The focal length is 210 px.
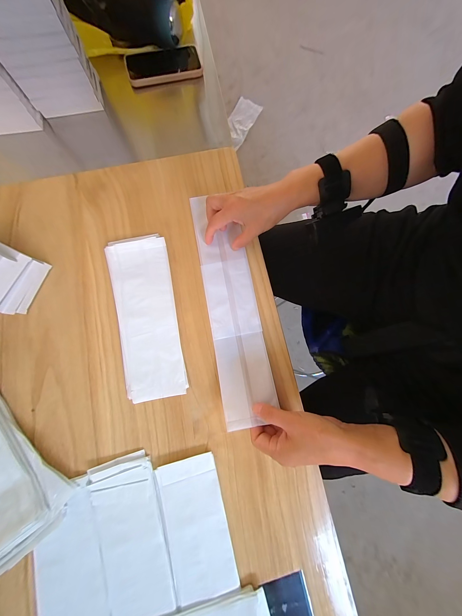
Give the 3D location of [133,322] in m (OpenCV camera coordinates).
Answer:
(-0.152, 0.023, 0.326)

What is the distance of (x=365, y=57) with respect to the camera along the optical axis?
46.85 inches

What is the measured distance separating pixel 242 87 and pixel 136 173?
1.163 metres

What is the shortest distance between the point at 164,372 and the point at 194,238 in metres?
0.226

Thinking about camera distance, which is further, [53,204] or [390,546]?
[390,546]

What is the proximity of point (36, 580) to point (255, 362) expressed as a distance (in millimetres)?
401

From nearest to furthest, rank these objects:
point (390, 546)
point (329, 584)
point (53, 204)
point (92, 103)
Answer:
point (329, 584) → point (53, 204) → point (92, 103) → point (390, 546)

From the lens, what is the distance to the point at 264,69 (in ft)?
3.587

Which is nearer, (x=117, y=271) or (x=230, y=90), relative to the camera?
(x=117, y=271)

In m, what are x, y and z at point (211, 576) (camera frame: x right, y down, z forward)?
(-0.026, 0.355, 0.276)

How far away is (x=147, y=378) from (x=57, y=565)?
25.6 cm

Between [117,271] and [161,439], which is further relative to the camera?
[117,271]

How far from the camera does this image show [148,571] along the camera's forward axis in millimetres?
273

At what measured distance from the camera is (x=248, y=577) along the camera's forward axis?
274 mm

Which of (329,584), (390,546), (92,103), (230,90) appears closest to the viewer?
(329,584)

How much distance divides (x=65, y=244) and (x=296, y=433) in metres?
0.441

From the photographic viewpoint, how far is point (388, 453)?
0.205 meters

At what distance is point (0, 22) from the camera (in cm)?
31.4

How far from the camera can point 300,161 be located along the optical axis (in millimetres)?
996

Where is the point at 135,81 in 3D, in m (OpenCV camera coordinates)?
(-0.212, -0.501, 0.463)

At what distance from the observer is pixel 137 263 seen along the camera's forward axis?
1.120 ft

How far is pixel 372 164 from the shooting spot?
24.4 centimetres

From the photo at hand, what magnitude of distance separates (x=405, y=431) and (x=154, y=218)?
45.6cm
